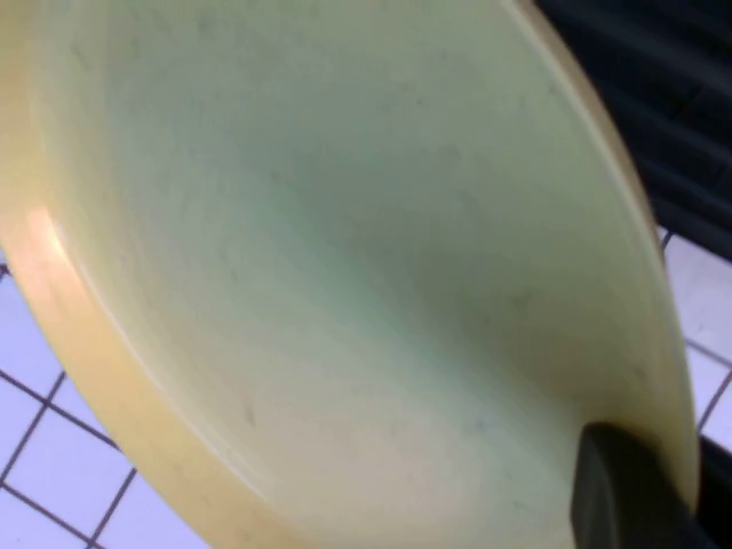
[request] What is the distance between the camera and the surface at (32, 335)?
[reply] That's 437 millimetres.
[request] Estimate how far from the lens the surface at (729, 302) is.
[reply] Approximately 319 millimetres.
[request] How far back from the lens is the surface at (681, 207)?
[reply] Estimated at 310 millimetres.
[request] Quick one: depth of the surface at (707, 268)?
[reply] The depth is 321 millimetres.
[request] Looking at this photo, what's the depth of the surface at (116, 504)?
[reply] I'd estimate 428 millimetres.
